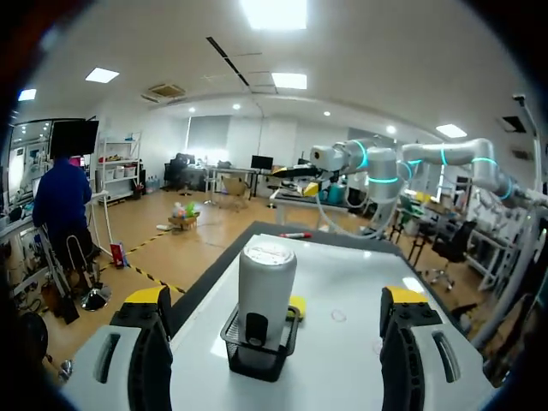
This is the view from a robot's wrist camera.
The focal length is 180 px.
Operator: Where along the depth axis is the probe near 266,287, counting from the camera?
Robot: Looks like 0.13 meters.
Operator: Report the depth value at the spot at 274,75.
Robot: It's about 2.44 meters away.
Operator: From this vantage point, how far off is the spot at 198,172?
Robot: Depth: 4.82 meters.
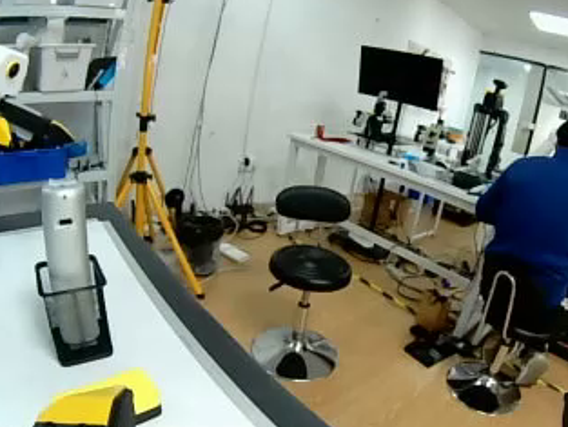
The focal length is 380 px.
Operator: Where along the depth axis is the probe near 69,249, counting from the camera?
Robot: Looks like 0.35 meters.
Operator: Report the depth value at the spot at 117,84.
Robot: It's about 1.76 meters away.
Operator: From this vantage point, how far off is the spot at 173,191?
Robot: Depth: 2.21 meters.
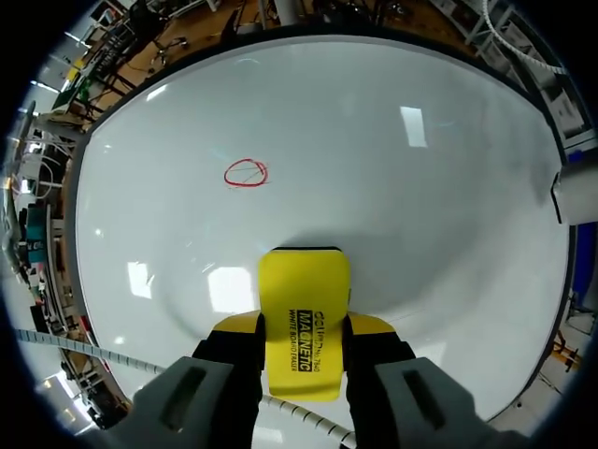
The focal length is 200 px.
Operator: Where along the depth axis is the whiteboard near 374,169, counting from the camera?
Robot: Looks like 0.12 meters.
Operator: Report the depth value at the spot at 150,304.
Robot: It's about 0.14 meters away.
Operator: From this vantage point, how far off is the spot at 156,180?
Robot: Depth: 0.14 meters.
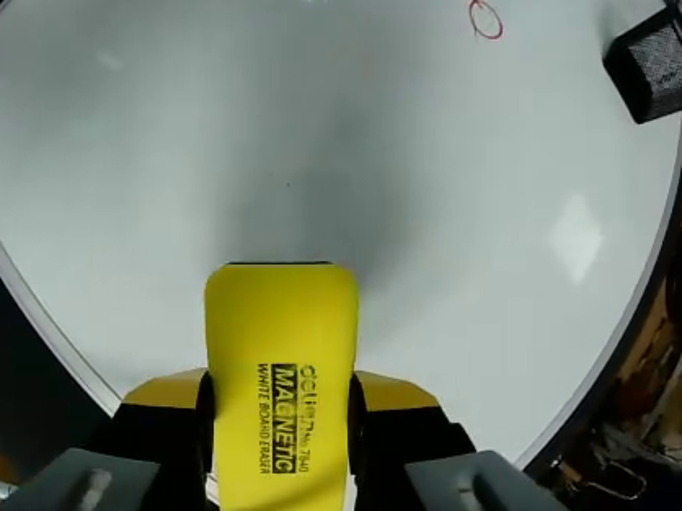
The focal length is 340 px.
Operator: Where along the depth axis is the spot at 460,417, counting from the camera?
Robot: Looks like 0.20 meters.
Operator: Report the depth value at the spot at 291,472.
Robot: It's about 0.09 meters away.
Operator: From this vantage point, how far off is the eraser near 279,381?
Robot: Depth: 0.09 meters.
